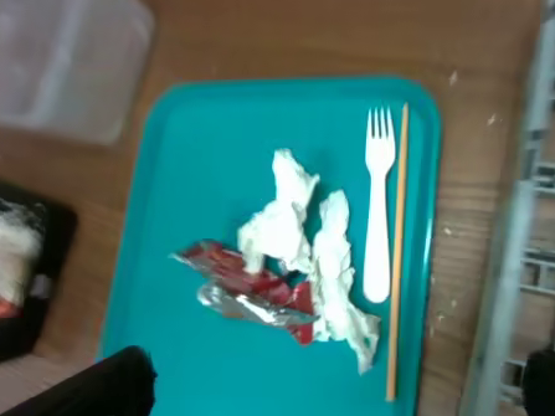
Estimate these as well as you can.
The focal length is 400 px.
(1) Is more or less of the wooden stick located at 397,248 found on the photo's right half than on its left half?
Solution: More
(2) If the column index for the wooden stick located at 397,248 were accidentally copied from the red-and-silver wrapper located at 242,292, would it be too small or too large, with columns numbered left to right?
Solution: Too small
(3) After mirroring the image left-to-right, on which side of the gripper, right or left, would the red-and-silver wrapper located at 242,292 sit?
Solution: Right
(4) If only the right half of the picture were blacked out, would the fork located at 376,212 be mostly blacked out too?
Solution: Yes
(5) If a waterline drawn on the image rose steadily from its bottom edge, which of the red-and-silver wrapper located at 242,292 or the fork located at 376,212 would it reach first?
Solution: The red-and-silver wrapper
